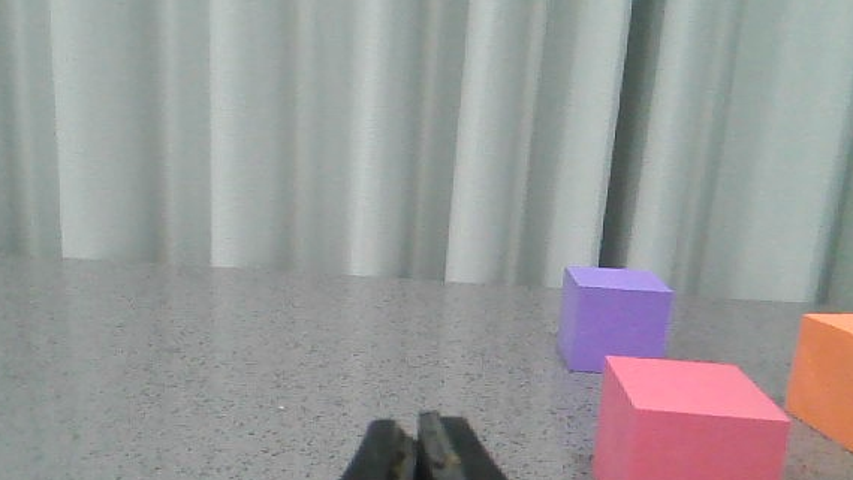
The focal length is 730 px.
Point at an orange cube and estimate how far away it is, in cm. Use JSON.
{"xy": [844, 380], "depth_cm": 40.3}
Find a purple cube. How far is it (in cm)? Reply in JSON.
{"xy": [617, 316], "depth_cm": 48.0}
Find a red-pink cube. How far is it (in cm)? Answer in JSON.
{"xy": [689, 453], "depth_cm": 29.1}
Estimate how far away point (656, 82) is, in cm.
68.0
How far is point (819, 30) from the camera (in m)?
0.659
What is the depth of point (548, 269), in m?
0.729
